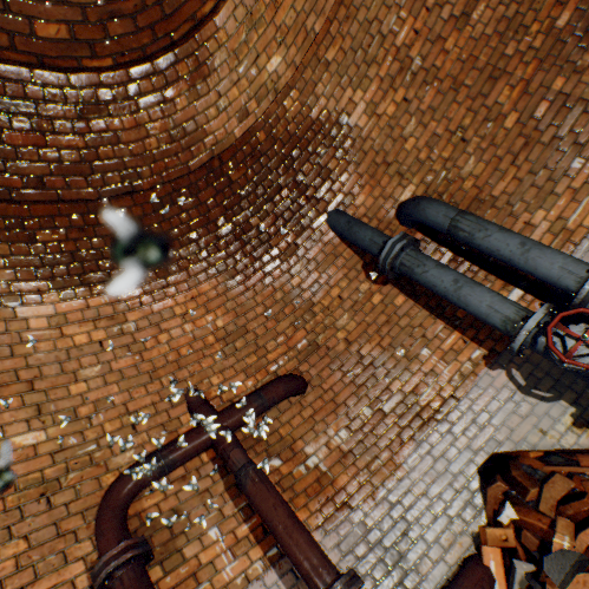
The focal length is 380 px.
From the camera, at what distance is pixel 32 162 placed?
249cm

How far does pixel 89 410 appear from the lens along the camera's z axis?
2.92m

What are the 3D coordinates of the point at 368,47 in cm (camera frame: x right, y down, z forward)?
(71, -240, 381)

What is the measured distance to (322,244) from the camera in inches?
164

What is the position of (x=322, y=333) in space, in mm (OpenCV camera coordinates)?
(293, 420, 4030)

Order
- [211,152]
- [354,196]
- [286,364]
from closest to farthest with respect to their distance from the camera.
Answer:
[211,152]
[286,364]
[354,196]

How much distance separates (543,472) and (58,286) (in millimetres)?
3947

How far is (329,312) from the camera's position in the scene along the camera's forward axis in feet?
13.5

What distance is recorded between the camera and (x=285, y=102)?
3661 millimetres

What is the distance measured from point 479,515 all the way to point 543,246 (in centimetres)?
221

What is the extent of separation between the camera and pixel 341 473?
10.8 ft

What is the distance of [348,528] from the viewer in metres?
3.00

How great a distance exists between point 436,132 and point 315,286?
2.05 m

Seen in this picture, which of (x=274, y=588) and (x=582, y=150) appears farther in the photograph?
(x=582, y=150)

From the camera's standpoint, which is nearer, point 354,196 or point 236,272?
point 236,272

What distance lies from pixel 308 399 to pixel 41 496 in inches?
89.7

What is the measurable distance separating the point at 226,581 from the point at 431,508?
5.61ft

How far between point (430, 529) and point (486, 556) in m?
0.49

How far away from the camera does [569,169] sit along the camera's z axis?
377 centimetres

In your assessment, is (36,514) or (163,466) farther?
(163,466)

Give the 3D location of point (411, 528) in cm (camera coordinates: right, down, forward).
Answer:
(93, 187, 300)

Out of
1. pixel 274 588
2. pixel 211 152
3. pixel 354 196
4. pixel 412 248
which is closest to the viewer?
pixel 274 588

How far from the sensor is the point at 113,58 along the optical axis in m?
2.60
